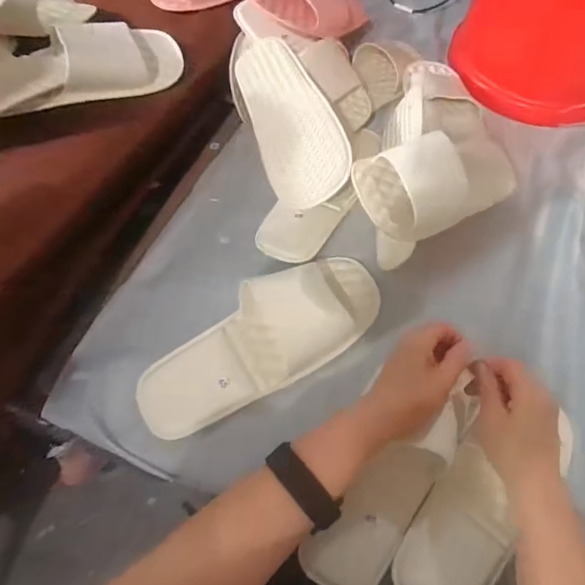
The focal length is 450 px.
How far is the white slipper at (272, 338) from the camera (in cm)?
46.4
